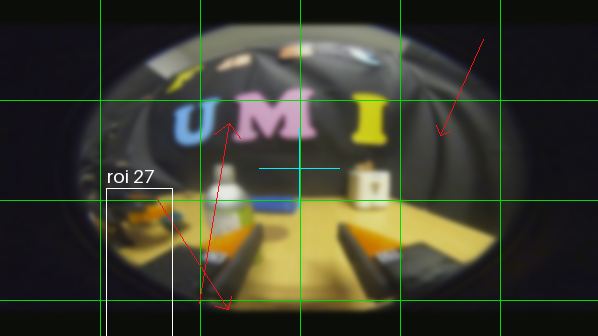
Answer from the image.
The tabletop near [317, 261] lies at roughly 8.1 inches from the camera.
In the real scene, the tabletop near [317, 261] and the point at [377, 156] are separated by 22.3 inches, point to point.
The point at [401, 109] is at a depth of 21.4 inches.
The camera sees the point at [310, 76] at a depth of 22.1 inches.
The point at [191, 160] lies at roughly 24.5 inches from the camera.
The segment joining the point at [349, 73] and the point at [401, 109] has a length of 12.8 inches.
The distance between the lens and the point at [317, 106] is 23.0 inches.
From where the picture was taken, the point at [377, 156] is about 23.6 inches away.
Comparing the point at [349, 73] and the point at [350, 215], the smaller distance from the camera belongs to the point at [350, 215].
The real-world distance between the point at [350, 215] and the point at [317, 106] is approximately 20.2 inches.
